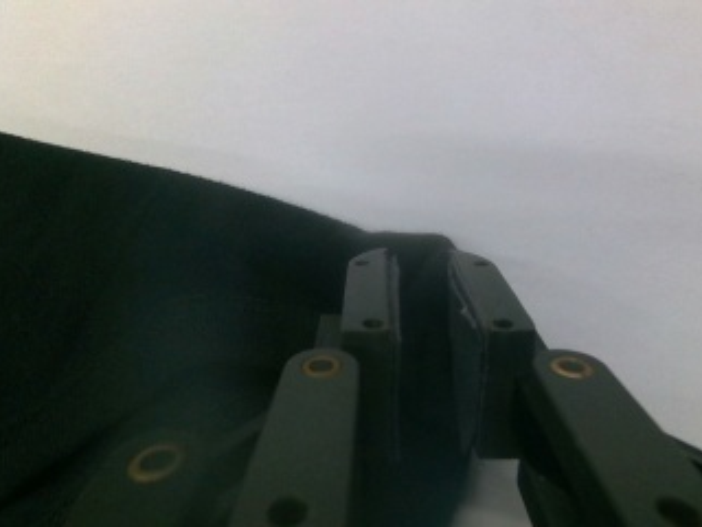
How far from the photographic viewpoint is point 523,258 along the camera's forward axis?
12.5 centimetres

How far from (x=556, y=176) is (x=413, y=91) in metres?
0.057

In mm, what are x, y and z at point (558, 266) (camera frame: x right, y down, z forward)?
(55, 1, 123)

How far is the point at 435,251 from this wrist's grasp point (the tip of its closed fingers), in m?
0.018

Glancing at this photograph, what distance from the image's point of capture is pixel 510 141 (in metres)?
0.145

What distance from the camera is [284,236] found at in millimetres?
139

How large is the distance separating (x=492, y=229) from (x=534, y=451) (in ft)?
0.249

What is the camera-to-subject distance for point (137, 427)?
4.59 inches

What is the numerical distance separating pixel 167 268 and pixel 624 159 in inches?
5.55

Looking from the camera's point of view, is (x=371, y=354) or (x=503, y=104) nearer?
(x=371, y=354)

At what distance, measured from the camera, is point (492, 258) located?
0.127 metres

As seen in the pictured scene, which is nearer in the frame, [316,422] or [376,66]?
[316,422]

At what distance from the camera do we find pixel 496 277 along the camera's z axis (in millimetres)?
89

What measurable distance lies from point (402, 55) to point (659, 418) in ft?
0.457

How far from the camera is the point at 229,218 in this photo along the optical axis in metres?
0.151

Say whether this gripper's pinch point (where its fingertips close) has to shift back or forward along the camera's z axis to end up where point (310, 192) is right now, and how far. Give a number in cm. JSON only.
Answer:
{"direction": "forward", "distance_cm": 3.0}

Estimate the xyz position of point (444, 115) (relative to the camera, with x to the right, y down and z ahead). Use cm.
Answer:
(3.1, -4.9, 15.4)

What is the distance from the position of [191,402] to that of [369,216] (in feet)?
0.216

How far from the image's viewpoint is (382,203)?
0.139 meters

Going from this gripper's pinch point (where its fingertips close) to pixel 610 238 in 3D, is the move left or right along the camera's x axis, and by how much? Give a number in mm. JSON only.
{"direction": "right", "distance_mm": 55}

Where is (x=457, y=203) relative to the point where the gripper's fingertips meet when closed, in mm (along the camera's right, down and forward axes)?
(17, -24, 25)

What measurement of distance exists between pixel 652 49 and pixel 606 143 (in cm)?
4.7

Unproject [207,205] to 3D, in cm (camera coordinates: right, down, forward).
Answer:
(-4.6, -1.9, 15.8)

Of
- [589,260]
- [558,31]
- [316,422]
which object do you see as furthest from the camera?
[558,31]

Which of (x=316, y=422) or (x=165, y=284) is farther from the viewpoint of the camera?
(x=165, y=284)

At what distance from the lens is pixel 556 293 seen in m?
0.119

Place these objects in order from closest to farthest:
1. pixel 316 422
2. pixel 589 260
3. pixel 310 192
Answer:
pixel 316 422, pixel 589 260, pixel 310 192
